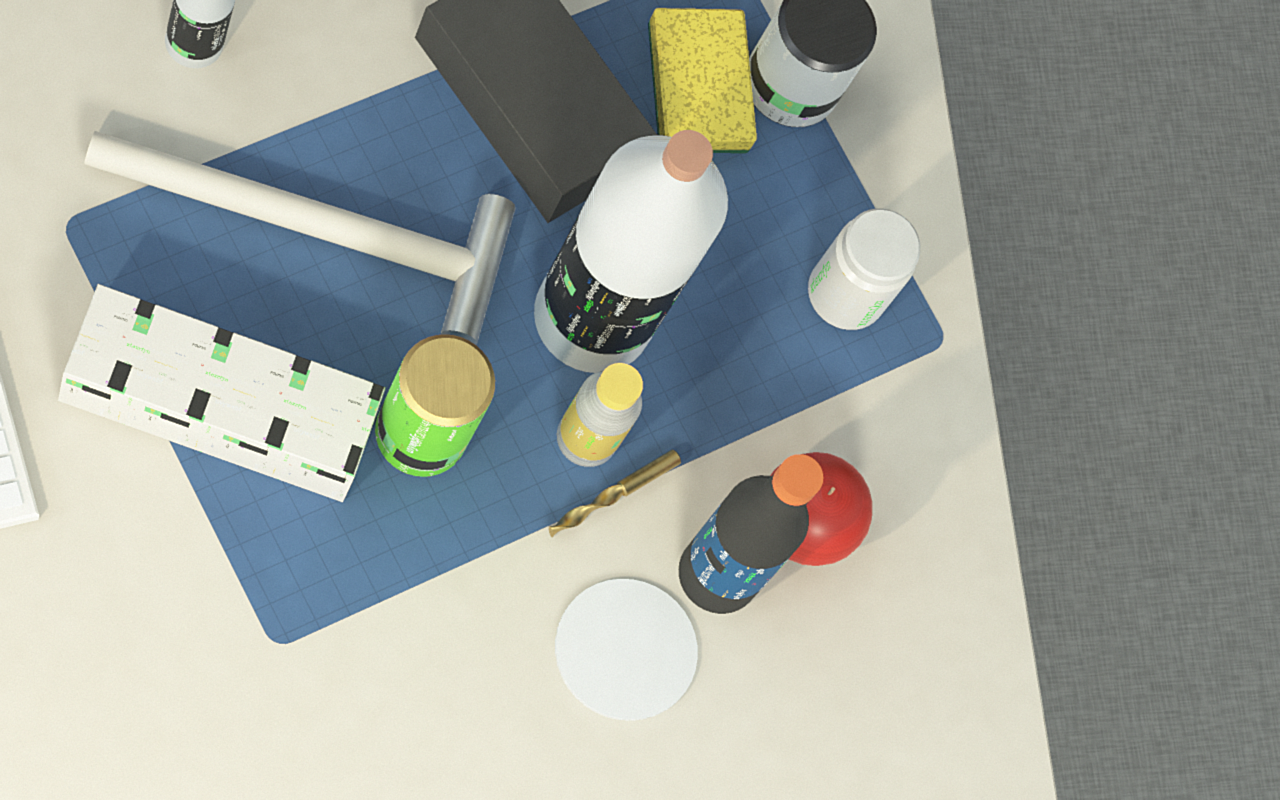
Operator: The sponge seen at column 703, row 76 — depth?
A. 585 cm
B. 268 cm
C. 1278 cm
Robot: B
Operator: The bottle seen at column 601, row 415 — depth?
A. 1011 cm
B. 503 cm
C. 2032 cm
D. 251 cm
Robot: D
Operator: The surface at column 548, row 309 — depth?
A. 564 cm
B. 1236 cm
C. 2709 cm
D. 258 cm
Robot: D
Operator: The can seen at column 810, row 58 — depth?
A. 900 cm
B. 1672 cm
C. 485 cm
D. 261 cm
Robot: D
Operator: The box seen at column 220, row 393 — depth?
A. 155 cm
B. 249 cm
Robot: B
